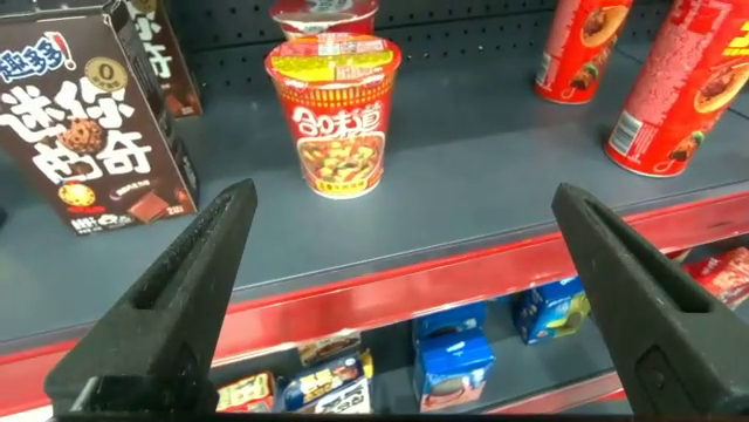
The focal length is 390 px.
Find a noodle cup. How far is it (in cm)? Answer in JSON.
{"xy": [331, 69], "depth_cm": 25.1}
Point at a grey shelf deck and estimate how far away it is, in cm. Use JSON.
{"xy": [487, 144], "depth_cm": 37.7}
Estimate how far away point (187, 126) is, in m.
0.402
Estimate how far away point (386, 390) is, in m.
0.619
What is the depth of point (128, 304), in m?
0.076
